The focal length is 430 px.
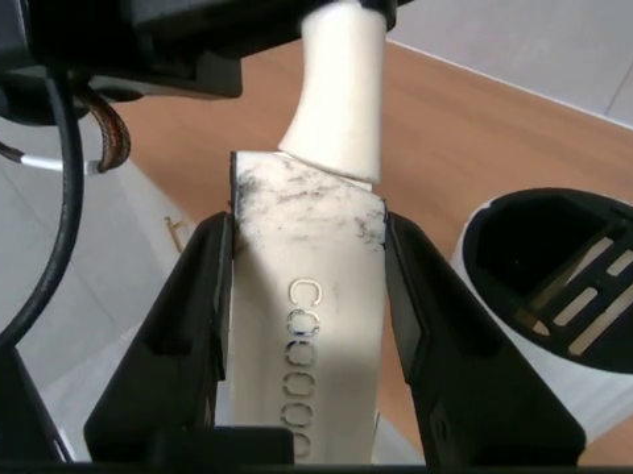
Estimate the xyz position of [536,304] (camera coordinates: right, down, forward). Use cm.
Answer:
(14.2, 4.4, 29.5)

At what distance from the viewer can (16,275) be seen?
37.82 inches

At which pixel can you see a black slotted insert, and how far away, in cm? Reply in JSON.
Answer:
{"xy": [587, 283], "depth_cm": 30.2}

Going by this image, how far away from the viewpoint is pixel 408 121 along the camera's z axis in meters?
0.796

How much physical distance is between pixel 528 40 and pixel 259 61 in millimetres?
562

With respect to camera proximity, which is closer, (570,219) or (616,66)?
(570,219)

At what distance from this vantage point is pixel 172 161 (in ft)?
2.483

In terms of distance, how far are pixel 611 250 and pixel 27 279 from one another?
114.0 centimetres

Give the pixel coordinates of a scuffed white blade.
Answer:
[310,329]

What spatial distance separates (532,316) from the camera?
0.942ft

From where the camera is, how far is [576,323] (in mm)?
281

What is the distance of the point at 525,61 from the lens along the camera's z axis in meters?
0.751

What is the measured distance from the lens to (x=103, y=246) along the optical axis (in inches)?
43.47

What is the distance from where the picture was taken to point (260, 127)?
2.682 feet

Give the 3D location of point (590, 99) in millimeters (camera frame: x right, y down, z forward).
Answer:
(426, -217, 712)

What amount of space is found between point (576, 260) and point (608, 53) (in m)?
0.507

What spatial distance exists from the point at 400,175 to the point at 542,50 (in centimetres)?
31.1

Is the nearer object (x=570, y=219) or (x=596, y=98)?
(x=570, y=219)
